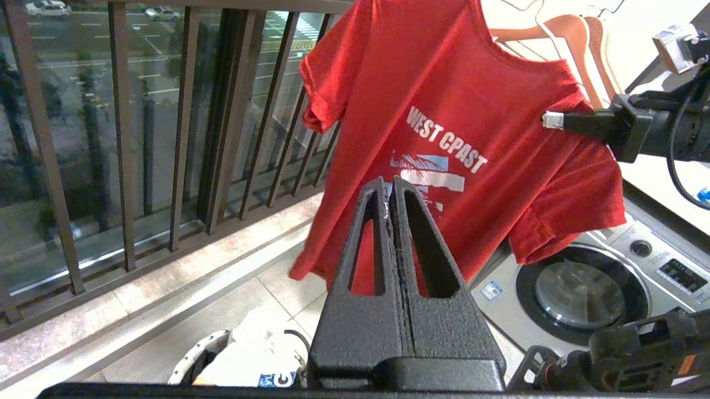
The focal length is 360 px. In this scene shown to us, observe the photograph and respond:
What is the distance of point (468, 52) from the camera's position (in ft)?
1.61

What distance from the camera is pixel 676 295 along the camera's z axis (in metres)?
1.22

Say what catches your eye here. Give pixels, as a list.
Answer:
- washing machine [599,282]

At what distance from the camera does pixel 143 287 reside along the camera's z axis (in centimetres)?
96.7

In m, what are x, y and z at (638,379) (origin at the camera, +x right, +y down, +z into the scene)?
(0.407, 0.247, 0.505)

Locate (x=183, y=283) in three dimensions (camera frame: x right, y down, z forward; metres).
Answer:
(-0.483, 0.220, 1.024)

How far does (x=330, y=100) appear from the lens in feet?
1.97

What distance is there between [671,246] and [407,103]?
4.026 ft

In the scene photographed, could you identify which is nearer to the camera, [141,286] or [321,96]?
[321,96]

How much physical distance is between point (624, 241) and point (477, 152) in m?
1.10

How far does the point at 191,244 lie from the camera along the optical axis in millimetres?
1073

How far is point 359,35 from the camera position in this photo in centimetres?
55.4

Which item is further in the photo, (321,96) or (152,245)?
(152,245)

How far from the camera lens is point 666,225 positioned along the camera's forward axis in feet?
4.11

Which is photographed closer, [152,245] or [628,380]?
[628,380]

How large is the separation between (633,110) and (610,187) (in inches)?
4.35

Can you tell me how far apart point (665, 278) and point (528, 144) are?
3.822 feet

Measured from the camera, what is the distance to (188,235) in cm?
108.6
